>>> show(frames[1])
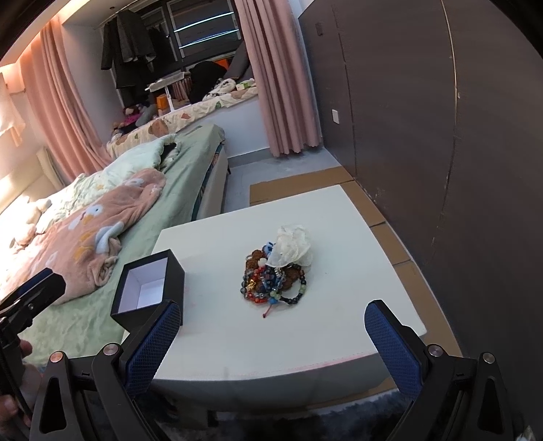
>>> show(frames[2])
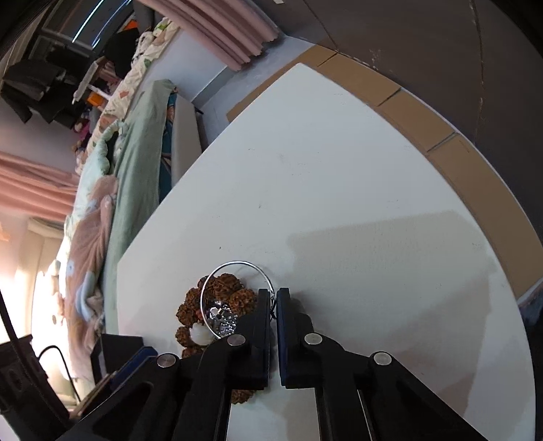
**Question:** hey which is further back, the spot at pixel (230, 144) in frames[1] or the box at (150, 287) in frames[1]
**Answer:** The spot at pixel (230, 144) in frames[1] sits farther back.

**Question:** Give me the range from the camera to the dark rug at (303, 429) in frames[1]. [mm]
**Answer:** About 403 mm.

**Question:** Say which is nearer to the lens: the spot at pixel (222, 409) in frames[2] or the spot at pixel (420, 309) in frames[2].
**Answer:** The spot at pixel (222, 409) in frames[2] is closest.

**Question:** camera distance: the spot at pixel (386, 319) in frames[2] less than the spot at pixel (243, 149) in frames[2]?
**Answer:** Yep.

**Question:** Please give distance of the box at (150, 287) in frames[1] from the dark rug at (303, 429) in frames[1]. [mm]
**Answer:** 539 mm or so.

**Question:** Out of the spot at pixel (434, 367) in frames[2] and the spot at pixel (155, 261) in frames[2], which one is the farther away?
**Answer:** Looks like the spot at pixel (155, 261) in frames[2].

